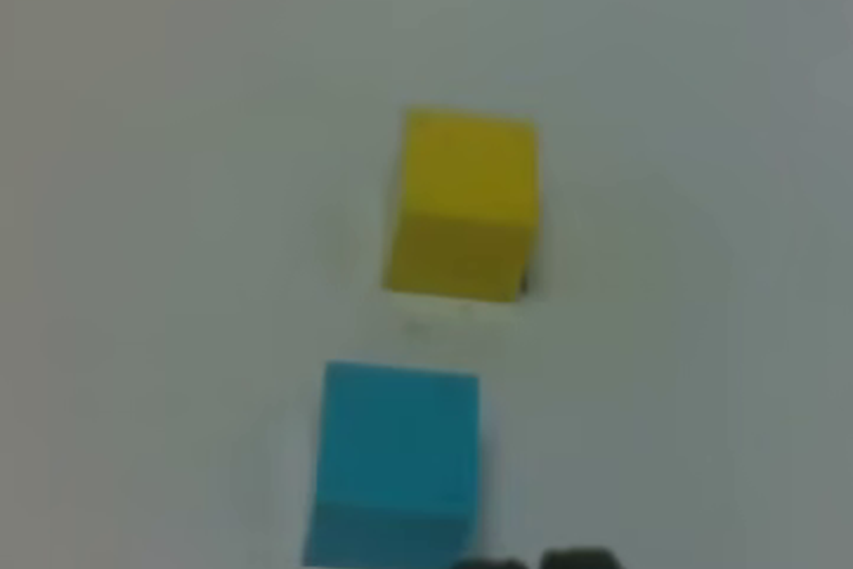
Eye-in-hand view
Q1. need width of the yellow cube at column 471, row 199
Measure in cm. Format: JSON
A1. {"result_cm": 4.0}

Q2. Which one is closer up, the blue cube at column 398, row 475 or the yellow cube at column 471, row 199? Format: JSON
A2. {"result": "blue cube"}

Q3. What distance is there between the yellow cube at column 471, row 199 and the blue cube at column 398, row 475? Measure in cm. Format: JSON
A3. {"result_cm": 9.0}

